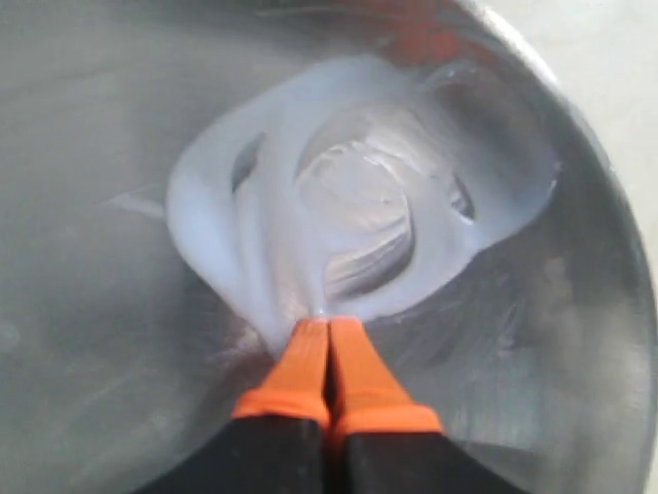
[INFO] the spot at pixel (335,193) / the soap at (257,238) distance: 2.3 centimeters.
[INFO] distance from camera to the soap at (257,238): 12.5 centimeters.
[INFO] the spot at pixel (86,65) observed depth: 11.6 centimeters.
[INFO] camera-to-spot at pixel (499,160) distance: 13.8 centimeters.
